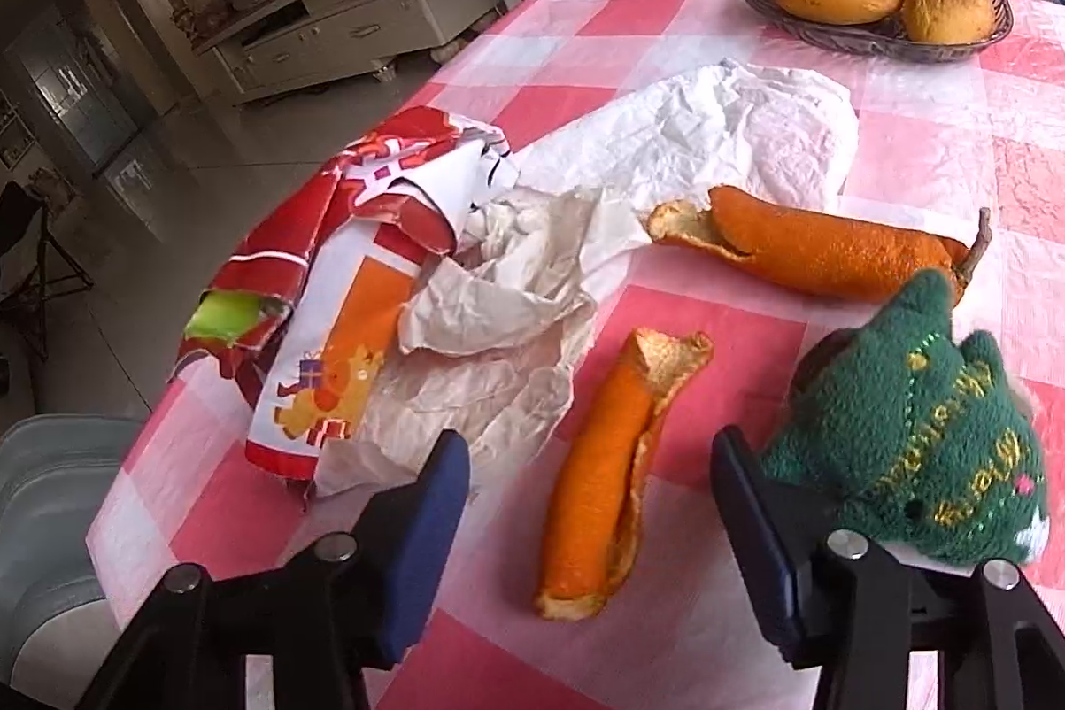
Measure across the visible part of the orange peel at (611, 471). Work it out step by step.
Physical size ≈ 1.8 cm
Endpoints: (567, 454), (645, 484)
Apparent size = √((645 - 567)² + (484 - 454)²) = 84 px
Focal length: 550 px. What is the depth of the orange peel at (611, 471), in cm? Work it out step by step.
Depth = focal length · physical size / apparent size = 550 · 1.8 / 84 = 11.8 cm
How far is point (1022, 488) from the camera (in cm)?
7.5
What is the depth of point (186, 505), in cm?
15.2
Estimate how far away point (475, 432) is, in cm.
13.0
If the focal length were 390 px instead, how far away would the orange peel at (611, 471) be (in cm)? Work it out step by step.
Depth = focal length · physical size / apparent size = 390 · 1.8 / 84 = 8.4 cm
